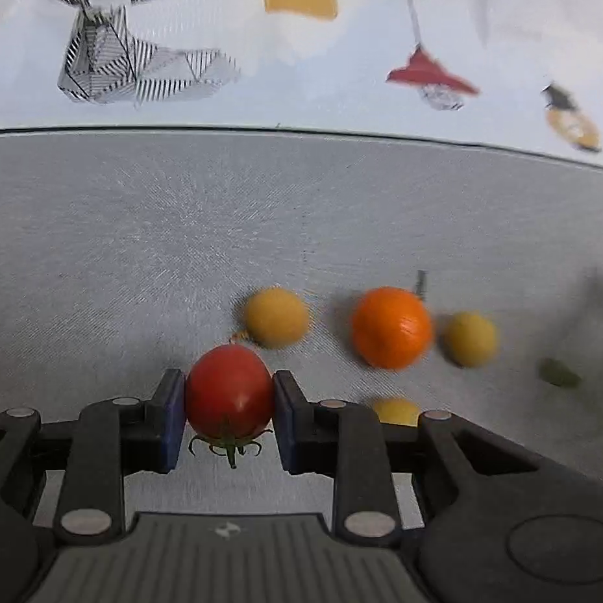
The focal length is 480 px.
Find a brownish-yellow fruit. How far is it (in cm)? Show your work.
Pixel: (274, 315)
Edges: (244, 326), (307, 308)
Apparent size = √((307 − 244)² + (326 − 308)²) = 66 px
Actual size ≈ 3.1 cm
Depth = focal length × actual size ÷ apparent size = 480 × 3.1 ÷ 66 = 22.5 cm
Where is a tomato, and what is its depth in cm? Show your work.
Pixel: (231, 382)
Edges: (190, 371), (265, 426)
Apparent size = √((265 − 190)² + (426 − 371)²) = 93 px
Actual size ≈ 2.7 cm
Depth = focal length × actual size ÷ apparent size = 480 × 2.7 ÷ 93 = 13.9 cm
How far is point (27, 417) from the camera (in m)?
0.092
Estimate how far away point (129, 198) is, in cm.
26.6
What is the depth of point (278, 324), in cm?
22.0
